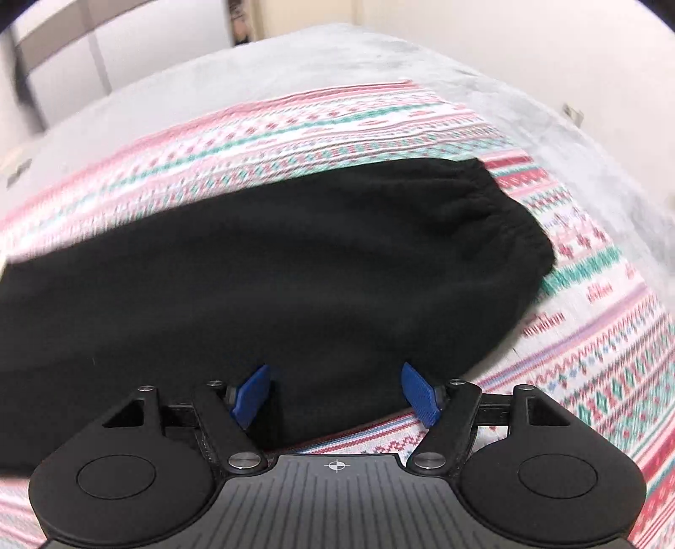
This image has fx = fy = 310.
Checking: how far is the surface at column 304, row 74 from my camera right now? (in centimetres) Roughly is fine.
Roughly 43 cm.
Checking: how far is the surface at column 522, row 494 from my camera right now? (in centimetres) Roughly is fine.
Roughly 4 cm.
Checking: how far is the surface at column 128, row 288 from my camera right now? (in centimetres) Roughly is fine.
Roughly 15 cm.
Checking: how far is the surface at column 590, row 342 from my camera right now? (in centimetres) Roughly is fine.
Roughly 18 cm.
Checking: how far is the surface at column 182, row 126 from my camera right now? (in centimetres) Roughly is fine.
Roughly 34 cm.
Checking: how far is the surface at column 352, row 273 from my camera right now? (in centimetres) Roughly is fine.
Roughly 16 cm.
